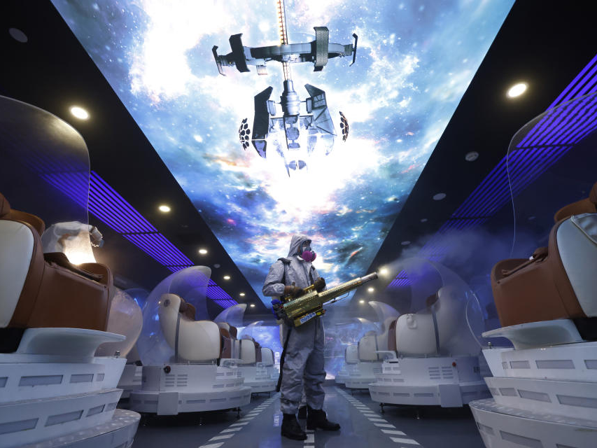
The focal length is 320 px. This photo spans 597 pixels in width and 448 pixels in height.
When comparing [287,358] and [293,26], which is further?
[293,26]

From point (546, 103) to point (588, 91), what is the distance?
0.48 meters

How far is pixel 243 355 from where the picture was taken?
9.60 metres

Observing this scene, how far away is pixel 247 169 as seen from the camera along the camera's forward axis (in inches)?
285

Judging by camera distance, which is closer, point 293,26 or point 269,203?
point 293,26

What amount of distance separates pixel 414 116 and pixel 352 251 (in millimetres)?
7006

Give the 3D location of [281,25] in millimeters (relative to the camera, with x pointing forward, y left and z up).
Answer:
(4456, 241, 2794)

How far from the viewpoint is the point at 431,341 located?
4.51 meters

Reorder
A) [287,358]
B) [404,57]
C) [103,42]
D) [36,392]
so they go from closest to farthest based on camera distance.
1. [36,392]
2. [287,358]
3. [103,42]
4. [404,57]

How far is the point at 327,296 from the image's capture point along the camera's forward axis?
3428 mm

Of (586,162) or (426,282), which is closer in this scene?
(586,162)

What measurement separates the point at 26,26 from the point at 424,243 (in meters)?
10.7

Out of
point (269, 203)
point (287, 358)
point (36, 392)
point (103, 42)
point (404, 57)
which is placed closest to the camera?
point (36, 392)

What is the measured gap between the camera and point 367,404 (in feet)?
20.2

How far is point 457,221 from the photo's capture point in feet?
29.3

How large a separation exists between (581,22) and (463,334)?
13.2ft

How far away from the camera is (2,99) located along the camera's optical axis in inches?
70.5

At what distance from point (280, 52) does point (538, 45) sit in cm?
337

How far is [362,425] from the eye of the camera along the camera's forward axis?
11.9ft

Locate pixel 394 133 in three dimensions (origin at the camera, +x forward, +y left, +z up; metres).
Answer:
(6.38, -1.91, 1.81)

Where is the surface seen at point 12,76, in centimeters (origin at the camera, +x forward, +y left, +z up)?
(401, 371, 191)

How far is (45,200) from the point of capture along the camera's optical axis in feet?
6.44

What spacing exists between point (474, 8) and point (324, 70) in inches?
83.6
